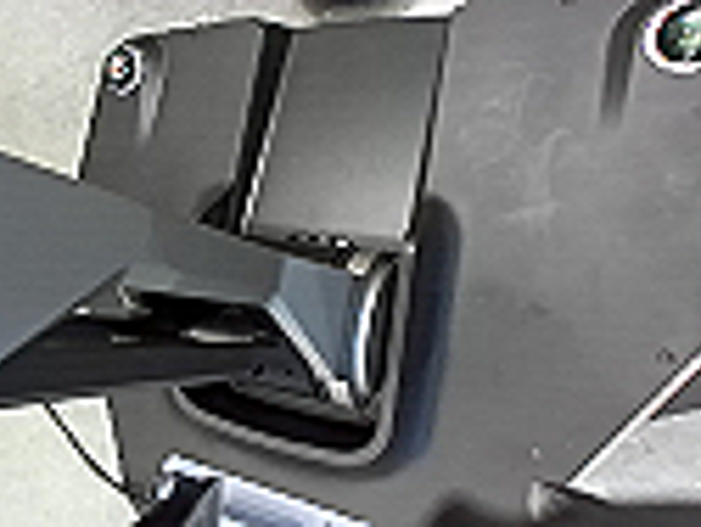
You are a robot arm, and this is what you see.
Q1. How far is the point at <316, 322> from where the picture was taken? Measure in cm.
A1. 31.6 cm from the camera.

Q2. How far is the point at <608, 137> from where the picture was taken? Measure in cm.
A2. 39.2 cm from the camera.

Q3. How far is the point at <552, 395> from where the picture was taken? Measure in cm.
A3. 37.3 cm from the camera.

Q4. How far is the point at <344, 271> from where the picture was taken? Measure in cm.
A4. 33.7 cm from the camera.

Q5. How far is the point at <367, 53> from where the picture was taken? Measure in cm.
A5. 52.9 cm from the camera.

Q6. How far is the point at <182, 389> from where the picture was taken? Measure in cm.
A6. 46.7 cm from the camera.

